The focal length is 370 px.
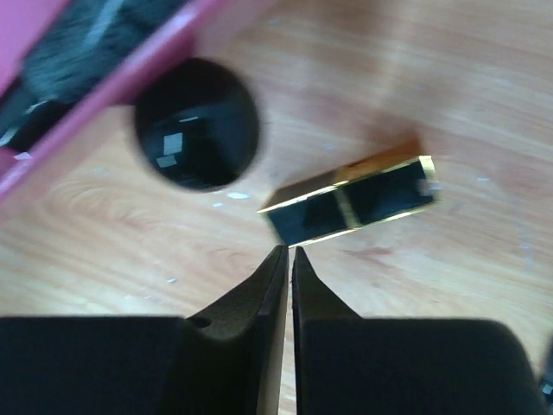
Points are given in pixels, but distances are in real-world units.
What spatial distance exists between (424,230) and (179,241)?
0.441ft

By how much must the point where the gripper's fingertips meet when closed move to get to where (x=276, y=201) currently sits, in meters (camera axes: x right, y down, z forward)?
(-0.004, -0.022, 0.020)

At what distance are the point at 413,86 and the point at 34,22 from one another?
17.2 centimetres

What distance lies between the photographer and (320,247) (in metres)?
0.194

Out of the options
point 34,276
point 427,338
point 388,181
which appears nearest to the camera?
point 427,338

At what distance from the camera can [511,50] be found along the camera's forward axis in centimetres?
13.2

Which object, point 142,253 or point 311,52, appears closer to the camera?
point 311,52

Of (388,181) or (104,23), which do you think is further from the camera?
(388,181)

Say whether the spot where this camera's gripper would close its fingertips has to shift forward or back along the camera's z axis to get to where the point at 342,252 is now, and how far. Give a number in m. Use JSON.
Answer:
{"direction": "forward", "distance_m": 0.042}

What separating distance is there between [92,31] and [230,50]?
0.284 ft

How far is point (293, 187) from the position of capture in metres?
0.177

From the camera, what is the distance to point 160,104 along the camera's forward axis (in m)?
0.078

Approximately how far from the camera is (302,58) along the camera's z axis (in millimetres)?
155

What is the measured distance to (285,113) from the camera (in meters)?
0.167

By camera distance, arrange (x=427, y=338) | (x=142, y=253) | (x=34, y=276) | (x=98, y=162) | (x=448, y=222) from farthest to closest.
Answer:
(x=34, y=276) → (x=142, y=253) → (x=98, y=162) → (x=448, y=222) → (x=427, y=338)

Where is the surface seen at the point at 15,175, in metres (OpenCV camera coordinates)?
(-0.051, -0.006, 0.077)

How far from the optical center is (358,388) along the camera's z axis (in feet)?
0.097

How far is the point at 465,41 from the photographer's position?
0.135 m

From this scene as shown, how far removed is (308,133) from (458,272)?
101 millimetres

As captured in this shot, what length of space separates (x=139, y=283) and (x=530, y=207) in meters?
0.222

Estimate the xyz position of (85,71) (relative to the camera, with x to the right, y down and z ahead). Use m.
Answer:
(-0.044, -0.031, 0.088)

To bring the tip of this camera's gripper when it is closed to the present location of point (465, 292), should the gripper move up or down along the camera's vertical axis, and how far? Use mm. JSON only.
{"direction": "down", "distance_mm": 25}

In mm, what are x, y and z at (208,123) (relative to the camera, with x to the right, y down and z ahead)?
(-14, -18, 80)

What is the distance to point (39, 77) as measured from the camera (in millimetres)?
90

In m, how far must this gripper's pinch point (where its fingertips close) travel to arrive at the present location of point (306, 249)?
0.048

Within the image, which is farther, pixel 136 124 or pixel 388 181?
pixel 388 181

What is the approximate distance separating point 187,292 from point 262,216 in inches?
3.08
